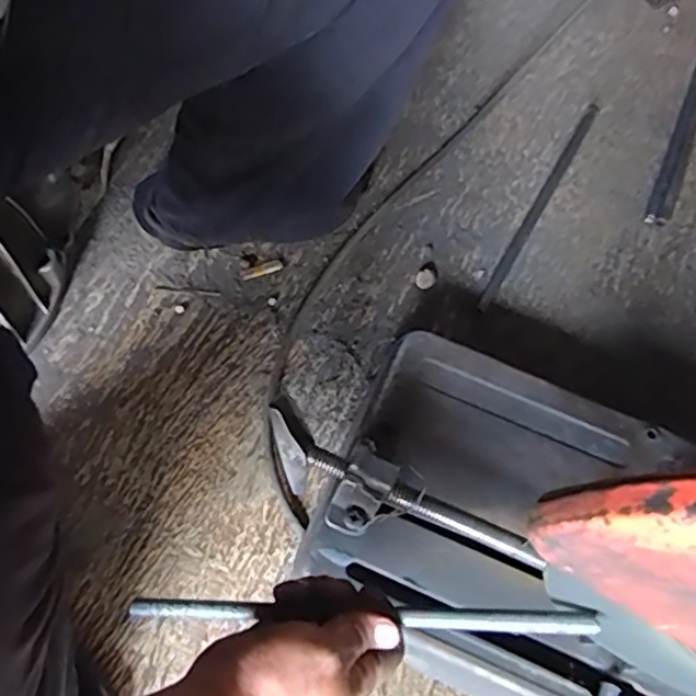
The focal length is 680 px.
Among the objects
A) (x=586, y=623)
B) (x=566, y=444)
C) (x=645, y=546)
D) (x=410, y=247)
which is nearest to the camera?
(x=645, y=546)

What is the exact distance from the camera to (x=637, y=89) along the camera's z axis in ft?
2.74

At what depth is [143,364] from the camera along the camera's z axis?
2.039 feet

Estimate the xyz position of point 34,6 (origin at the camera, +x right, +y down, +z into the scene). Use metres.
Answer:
(-0.170, -0.183, 0.365)

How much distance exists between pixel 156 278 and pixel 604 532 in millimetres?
526

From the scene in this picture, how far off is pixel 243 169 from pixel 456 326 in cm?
27.9

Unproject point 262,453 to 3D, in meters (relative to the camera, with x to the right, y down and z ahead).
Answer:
(-0.078, 0.096, 0.600)

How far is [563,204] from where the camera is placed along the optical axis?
0.77 m

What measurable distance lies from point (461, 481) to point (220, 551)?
0.21 metres

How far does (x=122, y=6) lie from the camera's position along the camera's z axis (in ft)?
1.22

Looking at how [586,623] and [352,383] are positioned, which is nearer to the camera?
[586,623]

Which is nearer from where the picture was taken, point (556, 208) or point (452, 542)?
point (452, 542)

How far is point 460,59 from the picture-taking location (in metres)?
0.84

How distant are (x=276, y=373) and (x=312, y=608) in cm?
27.2

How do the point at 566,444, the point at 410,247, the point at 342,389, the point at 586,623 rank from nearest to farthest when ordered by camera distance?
the point at 586,623, the point at 566,444, the point at 342,389, the point at 410,247

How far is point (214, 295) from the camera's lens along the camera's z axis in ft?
2.18

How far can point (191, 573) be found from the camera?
1.795 ft

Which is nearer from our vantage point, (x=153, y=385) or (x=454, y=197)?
(x=153, y=385)

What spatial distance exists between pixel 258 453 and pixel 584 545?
1.269 feet

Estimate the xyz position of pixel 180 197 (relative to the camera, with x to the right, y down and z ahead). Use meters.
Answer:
(-0.147, -0.128, 0.585)

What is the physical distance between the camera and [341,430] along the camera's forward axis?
62.4cm

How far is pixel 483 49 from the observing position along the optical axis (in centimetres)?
85.0

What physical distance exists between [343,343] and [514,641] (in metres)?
0.30
